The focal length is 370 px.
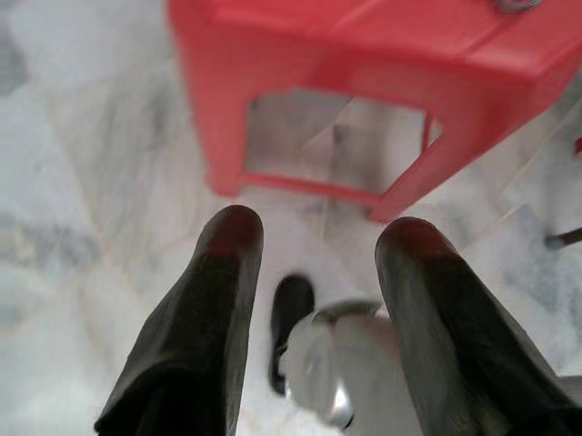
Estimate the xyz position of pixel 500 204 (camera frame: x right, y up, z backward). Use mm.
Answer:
(390, 27, -684)

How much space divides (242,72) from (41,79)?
60.1 centimetres

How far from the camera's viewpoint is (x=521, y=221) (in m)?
0.684

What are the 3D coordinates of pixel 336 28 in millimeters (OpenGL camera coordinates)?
(27, 112, -218)

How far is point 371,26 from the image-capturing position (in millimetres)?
218

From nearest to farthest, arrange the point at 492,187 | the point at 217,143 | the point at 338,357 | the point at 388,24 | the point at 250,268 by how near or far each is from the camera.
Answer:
the point at 250,268
the point at 388,24
the point at 338,357
the point at 217,143
the point at 492,187

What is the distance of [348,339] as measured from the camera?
0.260 m

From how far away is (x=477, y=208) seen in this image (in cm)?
68.1

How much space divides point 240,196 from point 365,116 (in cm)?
26.8

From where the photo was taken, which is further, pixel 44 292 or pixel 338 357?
pixel 44 292

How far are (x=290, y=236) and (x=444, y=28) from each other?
1.510 ft

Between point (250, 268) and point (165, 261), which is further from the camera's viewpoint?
point (165, 261)

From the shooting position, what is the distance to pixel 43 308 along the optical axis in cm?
61.6

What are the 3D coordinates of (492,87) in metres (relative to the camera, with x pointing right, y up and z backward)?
(0.124, 0.081, -0.226)

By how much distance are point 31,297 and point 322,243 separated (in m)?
0.493

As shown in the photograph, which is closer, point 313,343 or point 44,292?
point 313,343

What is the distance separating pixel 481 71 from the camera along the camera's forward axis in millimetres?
223

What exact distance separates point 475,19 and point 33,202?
0.690 metres

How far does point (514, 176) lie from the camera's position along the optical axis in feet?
2.266

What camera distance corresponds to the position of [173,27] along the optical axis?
225mm

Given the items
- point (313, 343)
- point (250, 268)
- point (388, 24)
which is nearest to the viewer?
point (250, 268)

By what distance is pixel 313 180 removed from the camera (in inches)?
26.11
